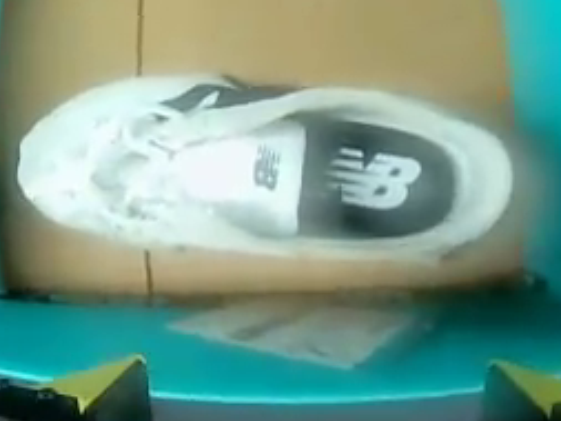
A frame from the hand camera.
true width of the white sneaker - 2.9 in
